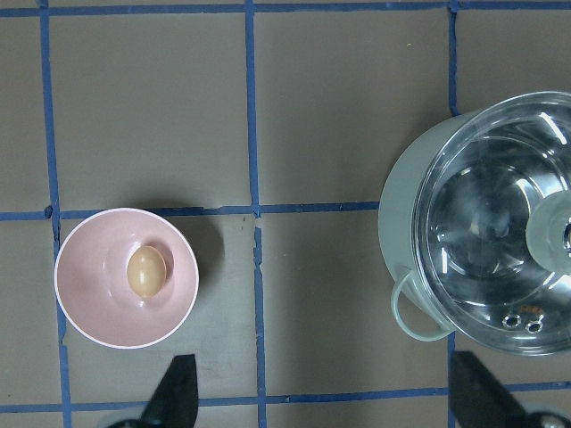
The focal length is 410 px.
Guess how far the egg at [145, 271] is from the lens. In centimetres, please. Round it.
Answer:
46 centimetres
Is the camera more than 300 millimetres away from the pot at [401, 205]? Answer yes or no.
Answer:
yes
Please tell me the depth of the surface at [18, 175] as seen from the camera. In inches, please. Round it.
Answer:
19 inches
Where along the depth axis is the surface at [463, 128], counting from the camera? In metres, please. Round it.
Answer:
0.37 metres
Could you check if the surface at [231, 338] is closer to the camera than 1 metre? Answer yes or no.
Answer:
yes
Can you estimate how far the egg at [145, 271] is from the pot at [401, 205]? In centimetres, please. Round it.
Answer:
29 centimetres
